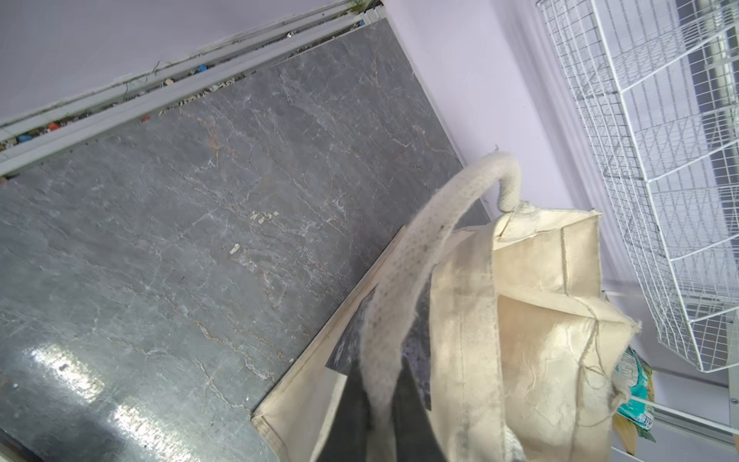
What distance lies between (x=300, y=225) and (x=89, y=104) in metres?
0.269

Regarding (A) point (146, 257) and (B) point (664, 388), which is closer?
(A) point (146, 257)

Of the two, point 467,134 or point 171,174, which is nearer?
point 171,174

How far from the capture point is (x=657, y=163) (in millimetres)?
413

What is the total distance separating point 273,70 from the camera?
38.5 cm

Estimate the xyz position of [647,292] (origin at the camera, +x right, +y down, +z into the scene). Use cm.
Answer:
(44.7, 9.8, 42.3)

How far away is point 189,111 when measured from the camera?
32.3 cm

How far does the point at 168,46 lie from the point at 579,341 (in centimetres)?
59.3

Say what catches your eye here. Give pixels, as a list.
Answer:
- strap handle (423,240)

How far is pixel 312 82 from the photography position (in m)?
0.419

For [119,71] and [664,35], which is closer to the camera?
[119,71]

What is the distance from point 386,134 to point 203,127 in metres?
0.295

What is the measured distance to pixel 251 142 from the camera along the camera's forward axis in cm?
35.9

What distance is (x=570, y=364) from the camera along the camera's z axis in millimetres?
280

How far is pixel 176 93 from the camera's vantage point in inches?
12.81

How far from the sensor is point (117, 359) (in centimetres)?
26.7

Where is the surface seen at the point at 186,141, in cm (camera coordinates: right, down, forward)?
(-23.0, -9.9, 31.9)

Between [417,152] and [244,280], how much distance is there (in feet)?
1.257
